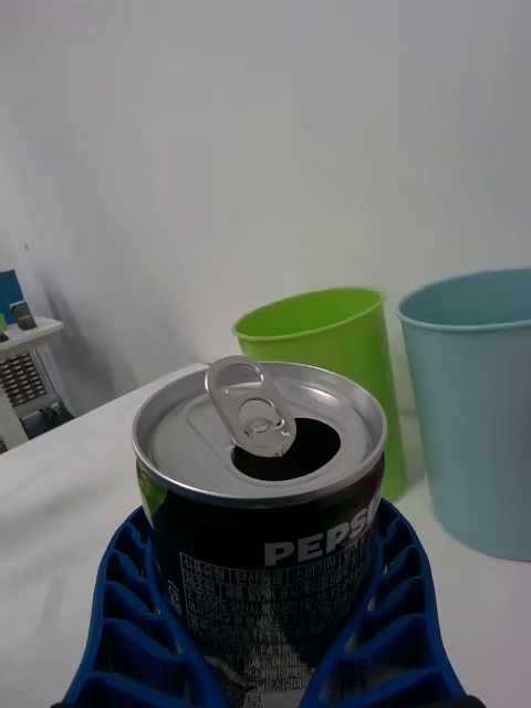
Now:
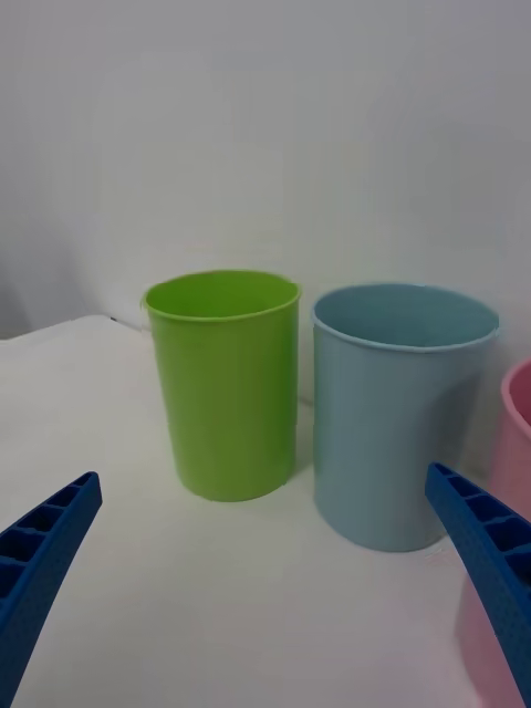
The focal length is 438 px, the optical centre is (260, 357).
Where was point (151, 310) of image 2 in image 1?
[241, 337]
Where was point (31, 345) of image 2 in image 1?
[141, 397]
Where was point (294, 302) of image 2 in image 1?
[378, 307]
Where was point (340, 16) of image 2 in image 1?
[379, 31]
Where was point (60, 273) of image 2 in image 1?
[158, 330]
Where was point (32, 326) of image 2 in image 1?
[140, 383]
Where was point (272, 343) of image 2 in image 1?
[362, 350]
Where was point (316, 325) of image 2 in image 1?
[403, 321]
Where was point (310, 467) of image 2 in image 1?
[423, 478]
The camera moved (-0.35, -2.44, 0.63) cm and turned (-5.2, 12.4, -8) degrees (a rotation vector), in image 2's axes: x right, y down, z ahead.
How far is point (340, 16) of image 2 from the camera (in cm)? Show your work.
Same point in image 1: (379, 31)
Lens distortion: too large to triangulate
Depth by eye: about 44.7 cm
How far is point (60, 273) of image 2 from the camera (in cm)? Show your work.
Same point in image 1: (158, 330)
Lens distortion: small
With the camera's turn undone = (158, 330) rotated by (5.2, -12.4, 8) degrees = (58, 264)
Disparity in y = 264 - 273 = -9 px, too small to triangulate
Depth by eye: about 113.1 cm
